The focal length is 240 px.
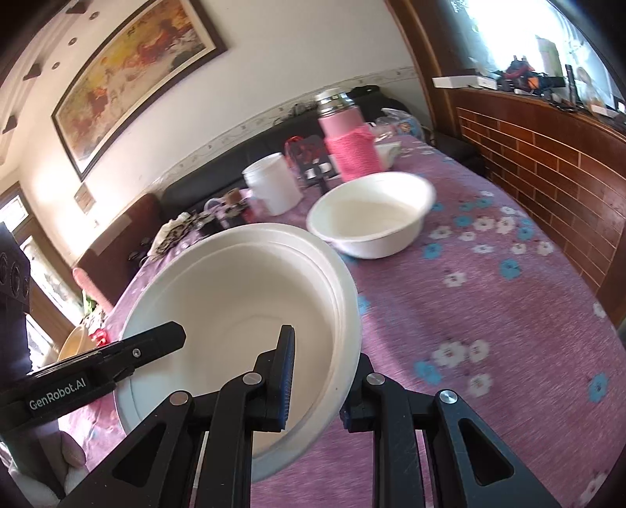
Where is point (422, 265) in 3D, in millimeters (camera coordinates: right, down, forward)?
(120, -5, 235)

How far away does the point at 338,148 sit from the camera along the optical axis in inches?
14.26

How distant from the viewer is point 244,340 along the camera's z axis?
0.157 m

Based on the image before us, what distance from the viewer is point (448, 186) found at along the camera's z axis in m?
0.295

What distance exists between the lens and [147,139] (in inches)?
56.30

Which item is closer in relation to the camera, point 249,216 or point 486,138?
point 249,216

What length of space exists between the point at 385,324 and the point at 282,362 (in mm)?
138

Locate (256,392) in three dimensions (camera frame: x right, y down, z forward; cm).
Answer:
(-1.8, 4.1, 7.2)

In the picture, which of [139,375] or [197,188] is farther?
[197,188]

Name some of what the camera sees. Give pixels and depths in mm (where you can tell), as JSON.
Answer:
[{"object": "brick-faced counter", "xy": [548, 164]}, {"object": "pink knitted-sleeve flask", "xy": [348, 141], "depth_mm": 347}, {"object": "white tub", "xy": [273, 183], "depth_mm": 430}, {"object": "bowl", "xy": [243, 296], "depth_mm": 166}]

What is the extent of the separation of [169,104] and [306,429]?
6.855 ft

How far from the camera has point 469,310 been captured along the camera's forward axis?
0.578 ft

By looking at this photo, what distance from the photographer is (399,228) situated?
0.212 m

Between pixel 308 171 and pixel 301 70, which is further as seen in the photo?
pixel 301 70

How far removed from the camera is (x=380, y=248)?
24.3cm

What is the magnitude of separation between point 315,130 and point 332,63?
0.592 metres

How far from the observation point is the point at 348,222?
0.317m

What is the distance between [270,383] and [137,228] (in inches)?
75.05
